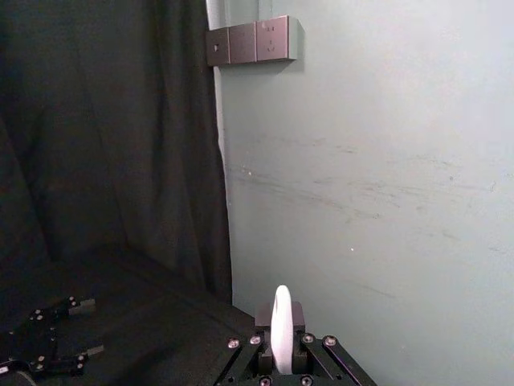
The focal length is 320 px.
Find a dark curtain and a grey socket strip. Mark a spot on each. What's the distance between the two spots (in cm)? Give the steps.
Dark curtain: at (105, 145), depth ≈ 82.8 cm
Grey socket strip: at (253, 41), depth ≈ 75.4 cm
Difference in the image plane ≈ 45.6 cm
Depth difference = 82.8 - 75.4 = 7.4 cm
Straight-line distance = sqrt(difference in the image plane^2 + depth difference^2) = sqrt(45.6^2 + 7.4^2) = 46.2 cm
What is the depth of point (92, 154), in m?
0.819
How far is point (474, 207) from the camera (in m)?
0.592
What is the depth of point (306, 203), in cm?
82.8
